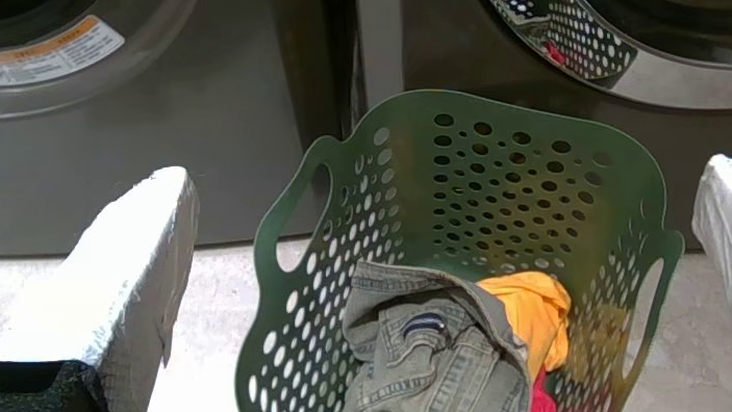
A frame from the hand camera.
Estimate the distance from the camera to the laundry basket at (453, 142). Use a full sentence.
Relative to the camera, the laundry basket at (453, 142) sits at a depth of 27.7 inches.

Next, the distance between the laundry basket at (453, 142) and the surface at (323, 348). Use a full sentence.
The direct distance between the laundry basket at (453, 142) and the surface at (323, 348) works out to 9.9 inches.

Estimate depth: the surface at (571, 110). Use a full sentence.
Relative to the camera, the surface at (571, 110) sits at a depth of 26.3 inches.

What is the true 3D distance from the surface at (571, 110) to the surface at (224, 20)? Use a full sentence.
The segment joining the surface at (571, 110) and the surface at (224, 20) has a length of 13.7 inches.

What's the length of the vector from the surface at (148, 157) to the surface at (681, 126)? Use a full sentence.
From the surface at (148, 157) to the surface at (681, 126) it is 22.8 inches.

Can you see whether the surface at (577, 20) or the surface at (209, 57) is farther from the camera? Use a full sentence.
Of the two, the surface at (577, 20) and the surface at (209, 57), the farther is the surface at (209, 57).

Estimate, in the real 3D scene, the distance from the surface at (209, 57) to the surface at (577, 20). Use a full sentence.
The real-world distance between the surface at (209, 57) and the surface at (577, 20) is approximately 13.6 inches.

